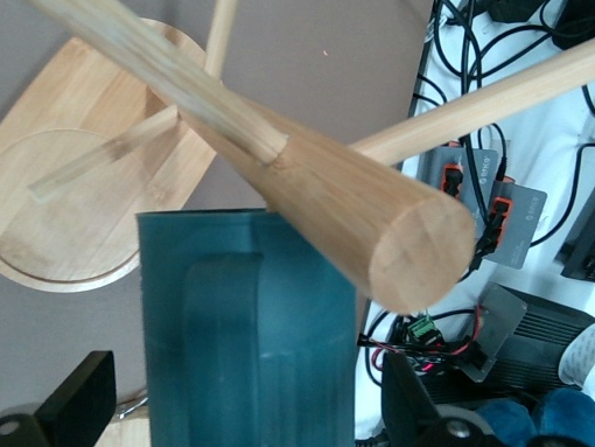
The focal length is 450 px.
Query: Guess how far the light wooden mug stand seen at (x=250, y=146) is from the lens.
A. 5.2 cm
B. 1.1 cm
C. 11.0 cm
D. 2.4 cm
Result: C.
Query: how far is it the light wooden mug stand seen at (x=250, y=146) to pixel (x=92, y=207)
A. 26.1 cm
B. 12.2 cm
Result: A.
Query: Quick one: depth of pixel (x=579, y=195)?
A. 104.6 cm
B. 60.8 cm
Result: B.
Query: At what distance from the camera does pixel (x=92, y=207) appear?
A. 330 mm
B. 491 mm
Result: A.
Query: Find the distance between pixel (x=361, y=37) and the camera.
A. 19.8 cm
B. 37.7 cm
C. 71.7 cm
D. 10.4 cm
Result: B.
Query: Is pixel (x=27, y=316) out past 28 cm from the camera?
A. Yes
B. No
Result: A.
